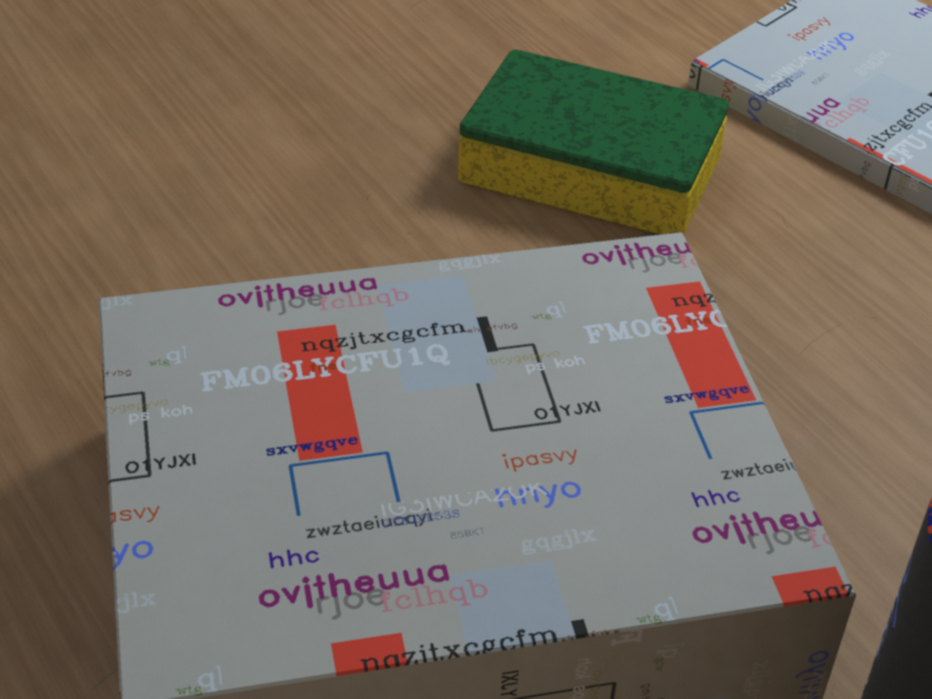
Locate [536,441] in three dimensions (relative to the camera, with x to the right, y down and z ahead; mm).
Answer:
(22, 29, 481)

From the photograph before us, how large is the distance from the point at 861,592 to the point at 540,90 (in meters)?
0.27

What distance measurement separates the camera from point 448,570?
44.4 cm

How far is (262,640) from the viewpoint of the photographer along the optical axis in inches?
16.71

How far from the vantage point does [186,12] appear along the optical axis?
76.9 cm

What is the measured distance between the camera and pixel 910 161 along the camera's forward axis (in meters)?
0.67

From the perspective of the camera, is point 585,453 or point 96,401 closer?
point 585,453

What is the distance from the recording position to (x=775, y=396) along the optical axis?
58.5cm

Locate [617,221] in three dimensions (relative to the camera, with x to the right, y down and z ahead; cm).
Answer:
(6.4, -5.4, 65.4)

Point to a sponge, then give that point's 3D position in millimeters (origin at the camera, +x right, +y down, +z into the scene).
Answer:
[592, 142], at (53, -86, 647)

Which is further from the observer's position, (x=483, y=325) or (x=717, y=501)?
(x=483, y=325)

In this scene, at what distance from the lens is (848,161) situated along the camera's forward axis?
0.69m

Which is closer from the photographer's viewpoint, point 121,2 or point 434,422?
point 434,422

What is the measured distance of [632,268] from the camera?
21.32 inches

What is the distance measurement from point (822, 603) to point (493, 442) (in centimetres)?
10.9

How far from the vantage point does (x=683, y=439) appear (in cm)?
48.3

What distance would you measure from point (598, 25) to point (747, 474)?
35.7 centimetres

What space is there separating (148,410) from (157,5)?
1.141 feet
